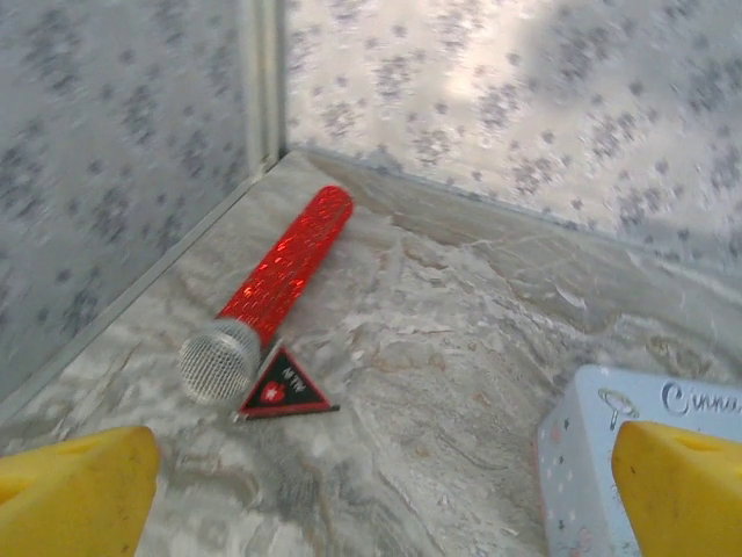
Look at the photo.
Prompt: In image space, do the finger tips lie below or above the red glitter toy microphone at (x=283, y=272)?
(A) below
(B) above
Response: A

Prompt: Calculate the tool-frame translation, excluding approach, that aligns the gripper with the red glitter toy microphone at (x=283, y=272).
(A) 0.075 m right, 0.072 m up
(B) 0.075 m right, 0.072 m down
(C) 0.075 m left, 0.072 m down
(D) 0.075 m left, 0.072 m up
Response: C

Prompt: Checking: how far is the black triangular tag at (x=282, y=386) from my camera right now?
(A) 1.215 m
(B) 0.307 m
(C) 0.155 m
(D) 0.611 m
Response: B

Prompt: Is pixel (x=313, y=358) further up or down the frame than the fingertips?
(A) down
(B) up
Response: B

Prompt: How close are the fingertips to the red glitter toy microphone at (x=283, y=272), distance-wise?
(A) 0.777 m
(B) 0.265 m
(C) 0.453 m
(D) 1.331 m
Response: B

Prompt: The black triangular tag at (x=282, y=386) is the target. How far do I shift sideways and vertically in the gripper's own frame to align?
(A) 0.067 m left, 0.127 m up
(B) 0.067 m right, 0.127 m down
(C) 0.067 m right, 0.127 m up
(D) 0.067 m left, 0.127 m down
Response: D

